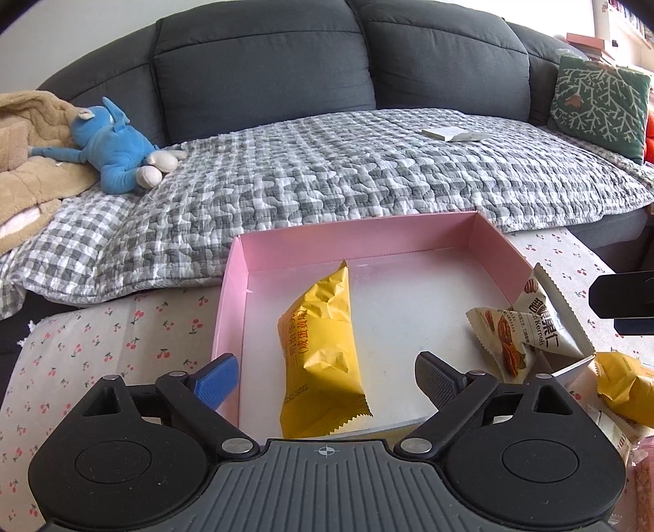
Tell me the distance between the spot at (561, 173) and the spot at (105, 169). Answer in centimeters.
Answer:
82.1
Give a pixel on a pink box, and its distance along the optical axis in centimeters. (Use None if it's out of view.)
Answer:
(235, 287), 24.9 cm
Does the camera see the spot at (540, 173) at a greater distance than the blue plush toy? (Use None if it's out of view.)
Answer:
no
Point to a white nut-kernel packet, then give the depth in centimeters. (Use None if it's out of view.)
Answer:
(527, 332), 16.7 cm
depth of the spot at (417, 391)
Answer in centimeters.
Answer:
19.6
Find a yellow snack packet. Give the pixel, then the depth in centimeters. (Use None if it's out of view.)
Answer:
(323, 356), 15.9 cm
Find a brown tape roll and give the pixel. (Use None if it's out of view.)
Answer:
None
